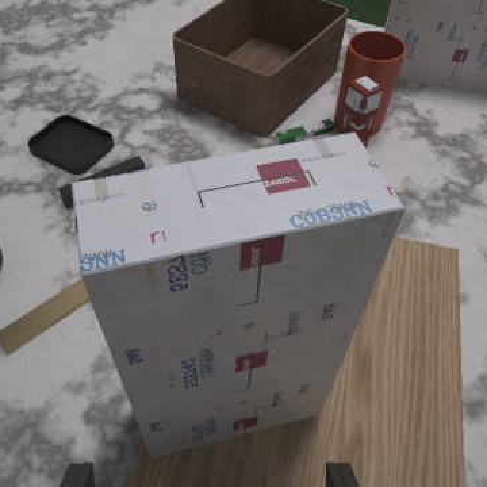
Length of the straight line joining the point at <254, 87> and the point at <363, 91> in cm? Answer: 10.1
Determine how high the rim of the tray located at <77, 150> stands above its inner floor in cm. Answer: 0.8
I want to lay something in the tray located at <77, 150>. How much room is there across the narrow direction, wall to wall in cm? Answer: 5.7
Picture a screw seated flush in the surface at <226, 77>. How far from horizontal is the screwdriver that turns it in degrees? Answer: 0
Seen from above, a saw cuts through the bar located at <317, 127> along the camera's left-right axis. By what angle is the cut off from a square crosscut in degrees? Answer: 66
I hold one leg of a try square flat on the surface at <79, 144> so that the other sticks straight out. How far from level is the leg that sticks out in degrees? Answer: 90
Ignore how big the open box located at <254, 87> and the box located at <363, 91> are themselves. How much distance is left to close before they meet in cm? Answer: 6.2
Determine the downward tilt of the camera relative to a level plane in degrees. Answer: 51
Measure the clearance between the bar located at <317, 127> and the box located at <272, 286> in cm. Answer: 23.3
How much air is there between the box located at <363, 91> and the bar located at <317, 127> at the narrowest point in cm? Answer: 1.8
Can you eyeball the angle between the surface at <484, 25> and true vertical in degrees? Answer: 0
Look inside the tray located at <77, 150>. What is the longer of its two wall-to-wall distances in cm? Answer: 7.0
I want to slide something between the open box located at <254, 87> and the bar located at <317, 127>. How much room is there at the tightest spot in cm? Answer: 0.7
